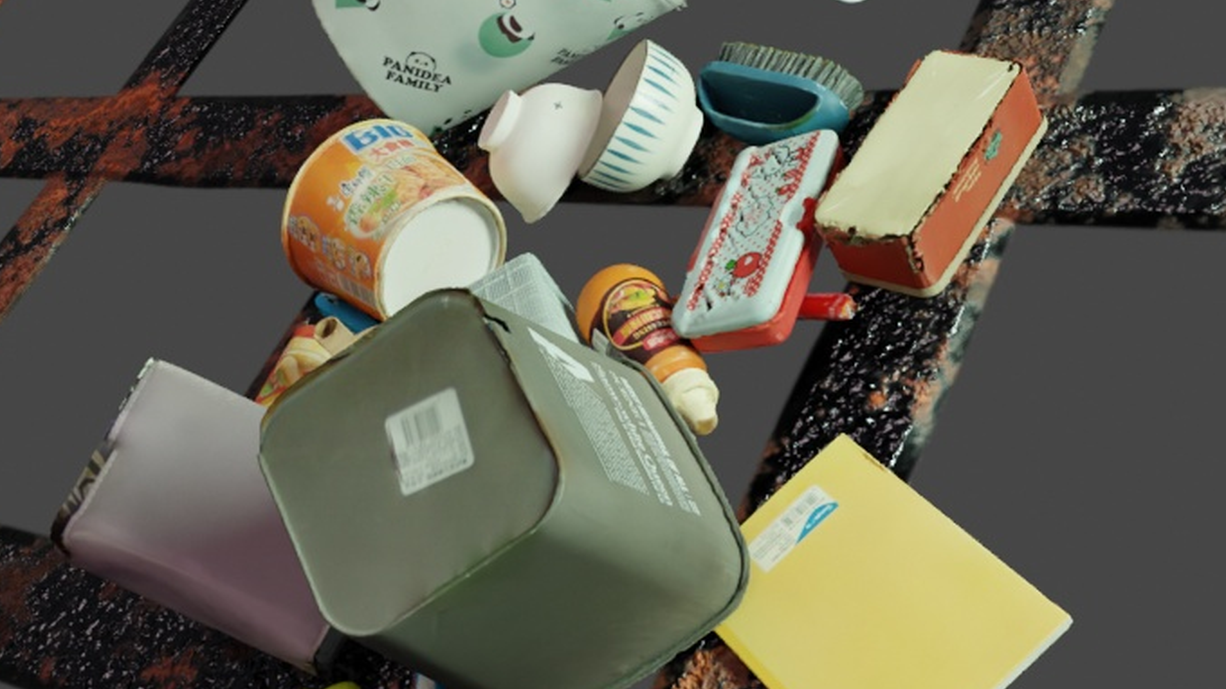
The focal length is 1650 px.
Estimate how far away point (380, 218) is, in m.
1.215
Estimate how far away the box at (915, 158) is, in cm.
110.5
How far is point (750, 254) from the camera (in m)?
1.111
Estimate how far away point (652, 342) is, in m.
1.087
